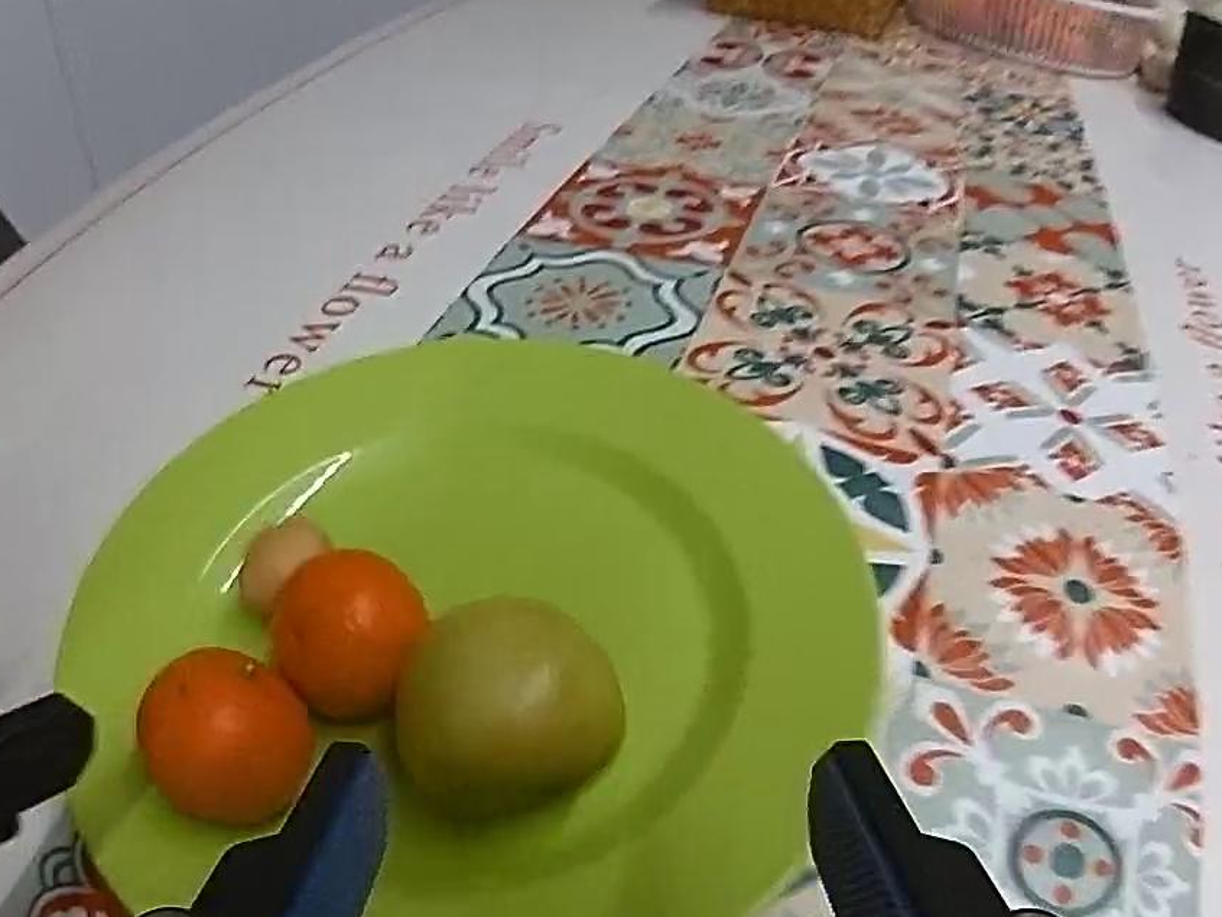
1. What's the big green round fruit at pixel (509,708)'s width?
2.0 in.
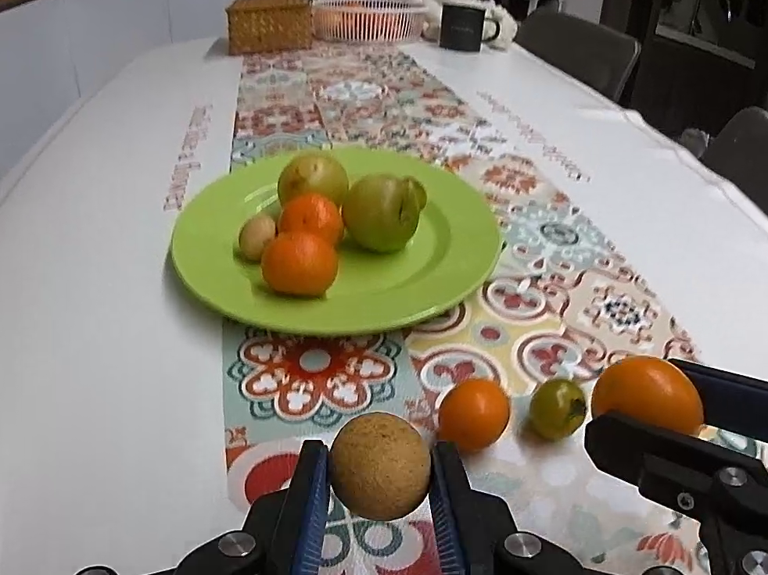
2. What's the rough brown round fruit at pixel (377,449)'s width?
0.9 in.
